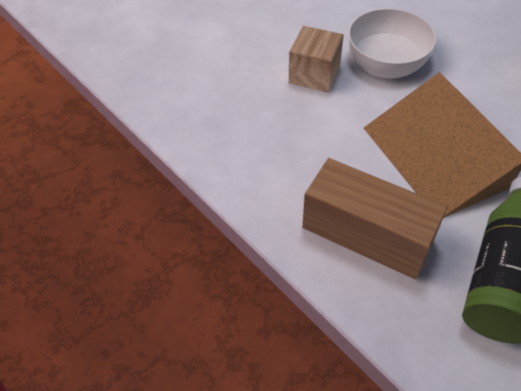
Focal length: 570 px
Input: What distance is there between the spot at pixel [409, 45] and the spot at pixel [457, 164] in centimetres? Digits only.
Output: 18.3
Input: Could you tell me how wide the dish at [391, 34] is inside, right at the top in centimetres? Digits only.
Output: 8.8
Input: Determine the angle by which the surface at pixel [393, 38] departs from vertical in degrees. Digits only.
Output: 89
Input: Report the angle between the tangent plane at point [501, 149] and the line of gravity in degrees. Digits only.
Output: 64
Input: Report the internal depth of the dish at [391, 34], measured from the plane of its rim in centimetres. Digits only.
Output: 2.6
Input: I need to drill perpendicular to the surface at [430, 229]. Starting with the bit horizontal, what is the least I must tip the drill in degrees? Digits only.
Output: 90
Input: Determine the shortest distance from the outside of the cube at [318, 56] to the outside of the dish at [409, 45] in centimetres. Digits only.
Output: 0.9
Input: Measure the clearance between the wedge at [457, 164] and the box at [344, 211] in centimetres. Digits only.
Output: 2.1
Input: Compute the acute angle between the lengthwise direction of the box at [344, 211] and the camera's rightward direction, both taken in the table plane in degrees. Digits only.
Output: 30
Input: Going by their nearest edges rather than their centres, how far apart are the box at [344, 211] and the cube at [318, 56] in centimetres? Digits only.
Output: 12.9
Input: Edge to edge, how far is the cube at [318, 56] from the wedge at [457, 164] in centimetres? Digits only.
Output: 5.8
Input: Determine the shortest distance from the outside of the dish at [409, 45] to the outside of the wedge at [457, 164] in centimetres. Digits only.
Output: 3.1
